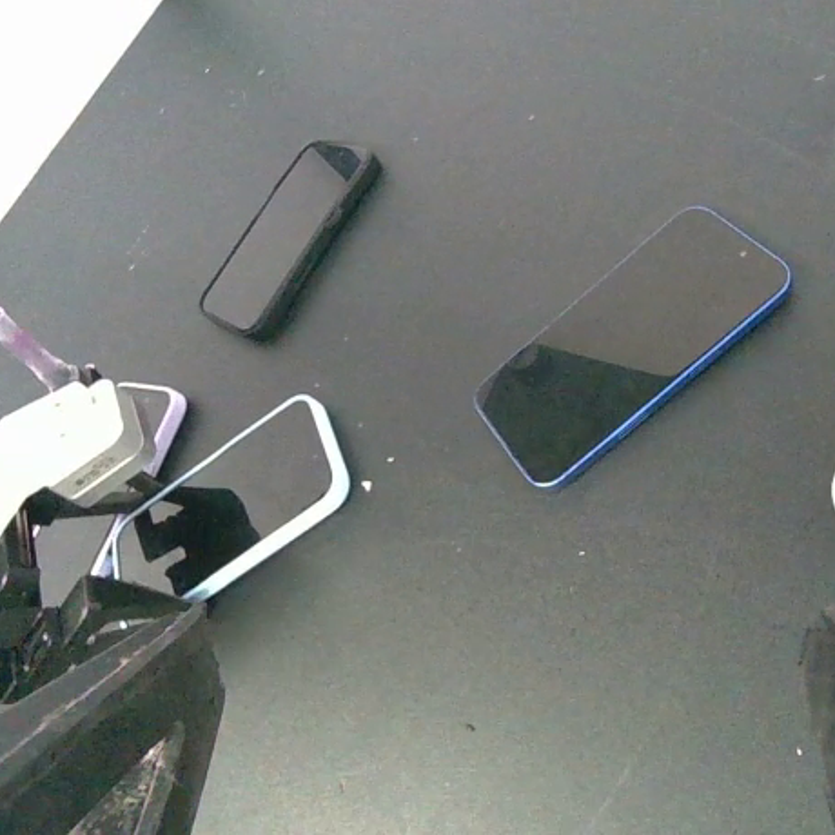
To remove the dark blue-cased phone from the shot by discarding one half, left or right, which half goes?
right
Which vertical rule-of-thirds line is the dark blue-cased phone farther from: right or left?
left
